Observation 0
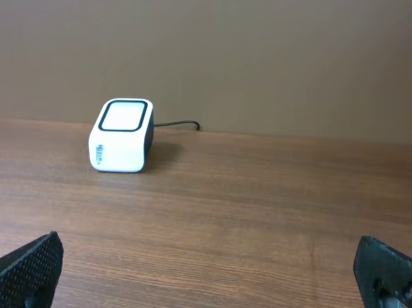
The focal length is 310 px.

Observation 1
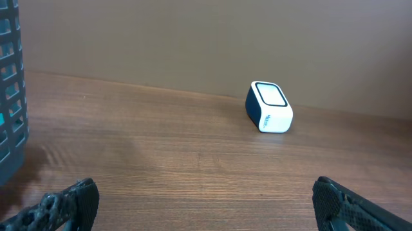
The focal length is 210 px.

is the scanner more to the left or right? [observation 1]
right

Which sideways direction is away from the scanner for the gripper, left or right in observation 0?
right

